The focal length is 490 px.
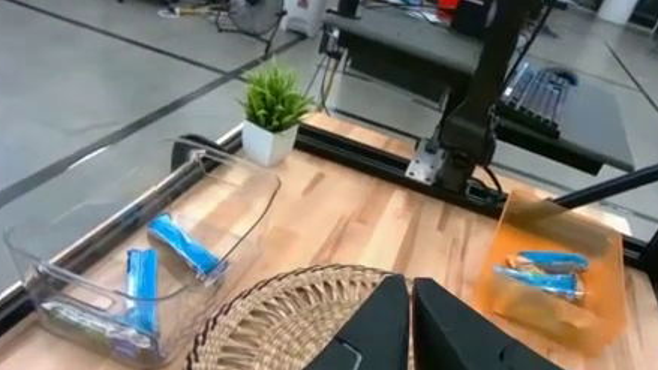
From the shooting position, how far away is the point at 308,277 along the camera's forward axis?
0.622 meters

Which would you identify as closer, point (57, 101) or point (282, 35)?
point (57, 101)

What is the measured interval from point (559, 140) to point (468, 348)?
1.115m

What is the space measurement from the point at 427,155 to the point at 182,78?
2.182m

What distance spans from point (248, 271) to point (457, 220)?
38.2 centimetres

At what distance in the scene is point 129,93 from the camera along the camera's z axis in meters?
2.565

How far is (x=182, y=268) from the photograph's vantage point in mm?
586

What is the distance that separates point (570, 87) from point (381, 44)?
1.995 feet

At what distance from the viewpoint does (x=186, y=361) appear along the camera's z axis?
0.486 metres

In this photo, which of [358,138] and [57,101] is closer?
[358,138]

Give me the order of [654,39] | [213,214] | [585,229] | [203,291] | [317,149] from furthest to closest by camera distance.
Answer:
[654,39]
[317,149]
[585,229]
[213,214]
[203,291]

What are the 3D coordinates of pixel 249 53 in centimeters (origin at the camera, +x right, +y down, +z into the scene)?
(-50.3, -84.6, 322.5)

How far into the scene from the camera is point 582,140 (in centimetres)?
107.2

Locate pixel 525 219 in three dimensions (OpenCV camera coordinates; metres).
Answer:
(0.341, 0.060, 0.816)

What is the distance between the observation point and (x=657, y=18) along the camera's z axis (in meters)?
4.365

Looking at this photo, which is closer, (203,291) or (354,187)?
(203,291)

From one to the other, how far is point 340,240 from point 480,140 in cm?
27.9

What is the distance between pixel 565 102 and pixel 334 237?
2.873 feet

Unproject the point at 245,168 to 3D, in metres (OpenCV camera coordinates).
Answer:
(-0.118, -0.023, 0.709)

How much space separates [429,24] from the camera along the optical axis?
4.309 ft

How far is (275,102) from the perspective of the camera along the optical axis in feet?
2.596

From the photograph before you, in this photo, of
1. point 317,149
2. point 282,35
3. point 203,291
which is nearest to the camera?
point 203,291

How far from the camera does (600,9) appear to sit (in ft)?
15.043
